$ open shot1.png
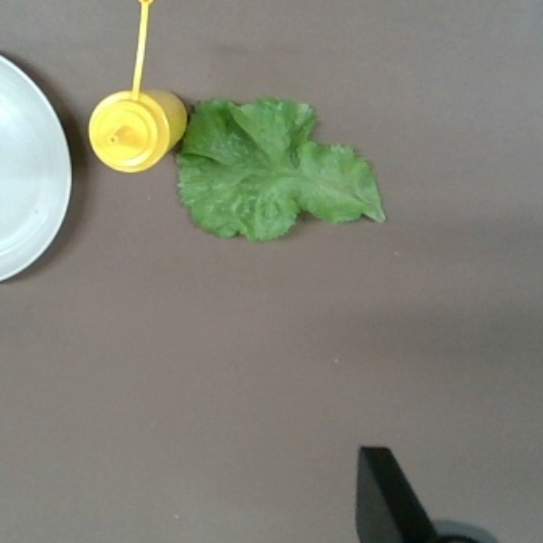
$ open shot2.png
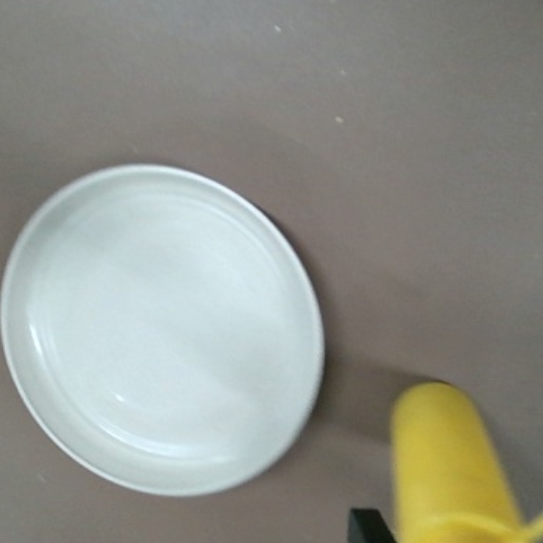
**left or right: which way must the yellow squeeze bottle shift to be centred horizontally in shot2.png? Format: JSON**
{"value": "left"}

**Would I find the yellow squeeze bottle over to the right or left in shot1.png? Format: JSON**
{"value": "left"}

